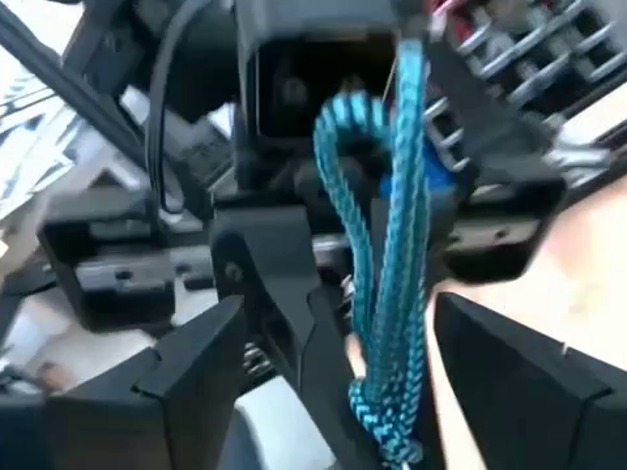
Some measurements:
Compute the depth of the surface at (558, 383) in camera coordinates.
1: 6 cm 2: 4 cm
1
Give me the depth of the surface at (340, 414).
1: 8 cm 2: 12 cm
2
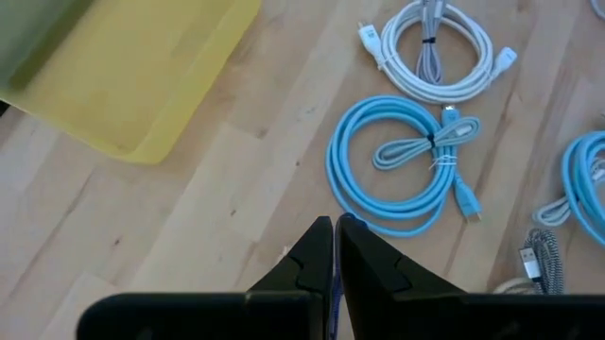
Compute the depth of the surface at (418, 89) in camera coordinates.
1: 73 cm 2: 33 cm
2
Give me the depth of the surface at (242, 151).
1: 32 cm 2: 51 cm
1
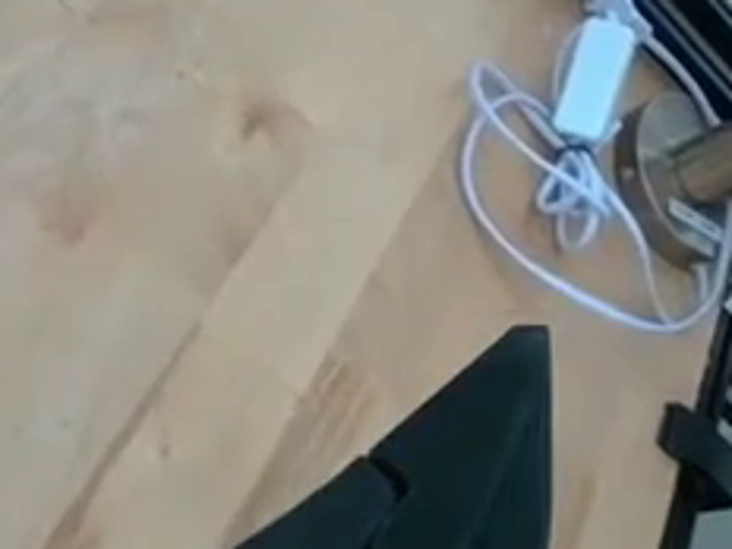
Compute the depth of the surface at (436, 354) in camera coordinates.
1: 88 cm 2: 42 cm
2
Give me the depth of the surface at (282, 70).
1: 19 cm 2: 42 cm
2
